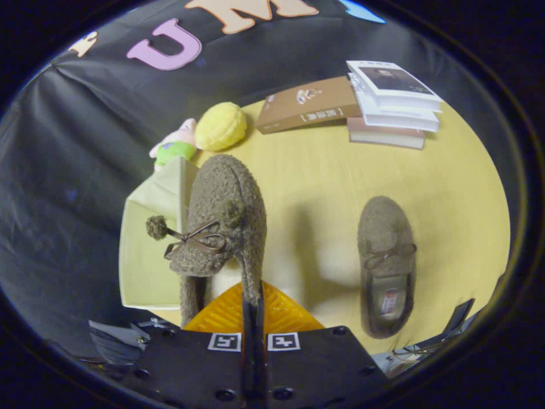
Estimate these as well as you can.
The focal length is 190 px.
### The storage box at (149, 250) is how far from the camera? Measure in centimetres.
33.0 cm

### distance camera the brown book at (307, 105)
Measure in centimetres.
39.1 cm

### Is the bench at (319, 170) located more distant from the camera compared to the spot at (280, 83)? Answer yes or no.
no

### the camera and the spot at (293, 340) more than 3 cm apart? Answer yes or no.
yes

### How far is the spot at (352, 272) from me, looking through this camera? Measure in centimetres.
25.9 cm

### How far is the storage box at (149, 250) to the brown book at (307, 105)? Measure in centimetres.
53.1 cm

